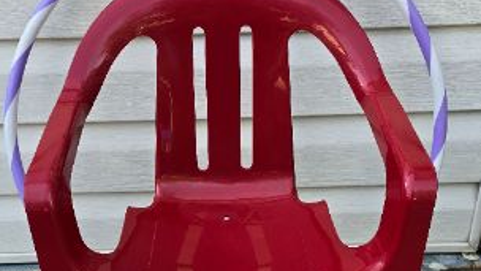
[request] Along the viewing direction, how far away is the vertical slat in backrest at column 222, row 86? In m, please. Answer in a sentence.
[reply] From the lens, the vertical slat in backrest at column 222, row 86 is about 1.22 meters away.
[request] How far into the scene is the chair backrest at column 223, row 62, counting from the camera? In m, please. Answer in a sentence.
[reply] The distance from the camera to the chair backrest at column 223, row 62 comes out to 1.21 meters.
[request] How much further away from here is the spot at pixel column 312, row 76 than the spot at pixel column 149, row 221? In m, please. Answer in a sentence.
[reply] Seen from the camera, the spot at pixel column 312, row 76 lies further off than the spot at pixel column 149, row 221 by about 0.18 meters.
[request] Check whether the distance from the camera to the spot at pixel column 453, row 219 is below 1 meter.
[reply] No.
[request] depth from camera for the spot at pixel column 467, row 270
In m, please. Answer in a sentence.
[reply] From where the picture was taken, the spot at pixel column 467, row 270 is about 1.51 meters away.
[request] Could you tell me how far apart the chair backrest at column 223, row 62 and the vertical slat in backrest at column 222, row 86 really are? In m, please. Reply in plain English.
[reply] Straight-line distance, the chair backrest at column 223, row 62 to the vertical slat in backrest at column 222, row 86: 0.03 meters.
